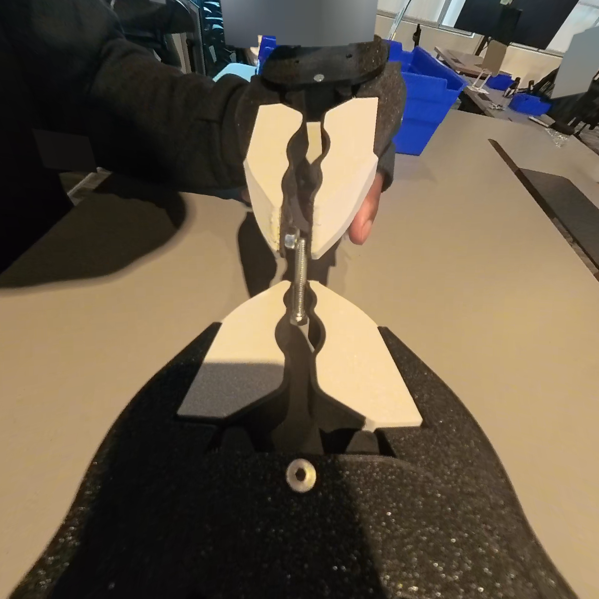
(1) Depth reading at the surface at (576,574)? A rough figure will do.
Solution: 14 centimetres
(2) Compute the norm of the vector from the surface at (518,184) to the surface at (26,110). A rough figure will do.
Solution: 63 centimetres
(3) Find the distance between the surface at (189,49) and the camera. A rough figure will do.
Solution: 144 centimetres
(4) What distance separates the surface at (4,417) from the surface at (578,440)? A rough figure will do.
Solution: 37 centimetres
